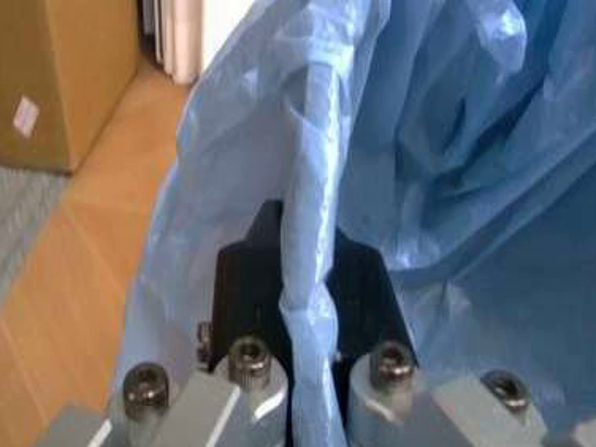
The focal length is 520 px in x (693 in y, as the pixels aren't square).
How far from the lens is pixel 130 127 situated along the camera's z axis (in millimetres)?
934

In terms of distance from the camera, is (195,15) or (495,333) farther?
(195,15)

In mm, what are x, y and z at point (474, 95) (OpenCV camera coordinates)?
(64, -35, 195)

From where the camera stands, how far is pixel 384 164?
0.211 meters

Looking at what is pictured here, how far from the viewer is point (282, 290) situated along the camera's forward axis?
0.107 m

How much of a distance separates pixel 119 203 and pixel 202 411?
768mm

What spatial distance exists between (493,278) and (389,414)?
0.573 feet

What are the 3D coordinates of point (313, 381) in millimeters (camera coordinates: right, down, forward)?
(2, 21, 90)

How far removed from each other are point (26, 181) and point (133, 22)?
1.118ft

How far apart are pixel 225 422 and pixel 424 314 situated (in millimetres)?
186

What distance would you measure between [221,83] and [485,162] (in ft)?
0.418

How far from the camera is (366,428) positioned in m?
0.089

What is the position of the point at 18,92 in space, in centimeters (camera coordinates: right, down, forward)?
(-43.2, -15.2, 75.7)

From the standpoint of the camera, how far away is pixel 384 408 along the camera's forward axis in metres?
0.086

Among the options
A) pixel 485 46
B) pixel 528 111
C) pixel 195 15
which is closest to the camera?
pixel 485 46

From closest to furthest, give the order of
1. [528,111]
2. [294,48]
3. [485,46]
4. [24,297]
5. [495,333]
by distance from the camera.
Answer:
[294,48] < [485,46] < [528,111] < [495,333] < [24,297]

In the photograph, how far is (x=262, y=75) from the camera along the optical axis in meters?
0.122

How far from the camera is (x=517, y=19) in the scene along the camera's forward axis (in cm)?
17.8

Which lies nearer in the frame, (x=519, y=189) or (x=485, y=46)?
(x=485, y=46)

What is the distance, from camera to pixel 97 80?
34.20 inches

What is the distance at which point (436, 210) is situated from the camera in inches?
9.24

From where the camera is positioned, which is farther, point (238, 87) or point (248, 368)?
point (238, 87)

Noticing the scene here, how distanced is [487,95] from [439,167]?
0.032 meters
